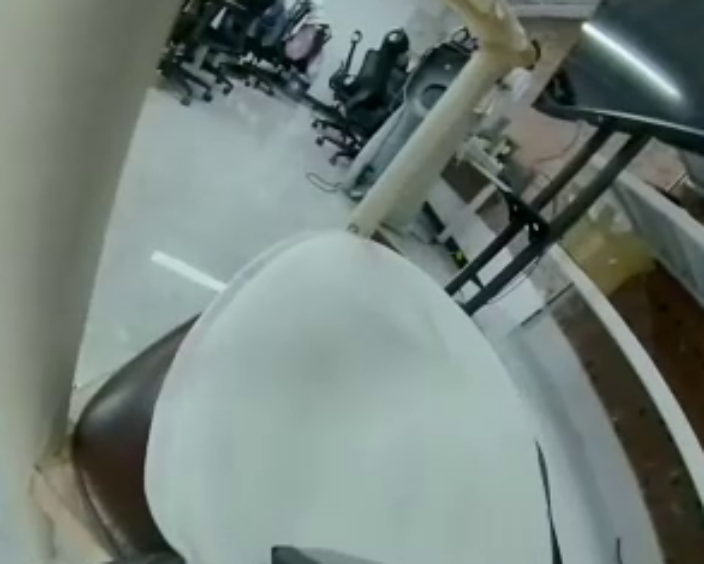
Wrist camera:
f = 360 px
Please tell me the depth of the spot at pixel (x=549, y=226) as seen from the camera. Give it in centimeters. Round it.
Approximately 108cm.
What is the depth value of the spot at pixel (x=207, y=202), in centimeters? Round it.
118cm or so.
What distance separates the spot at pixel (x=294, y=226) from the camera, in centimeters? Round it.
145cm.
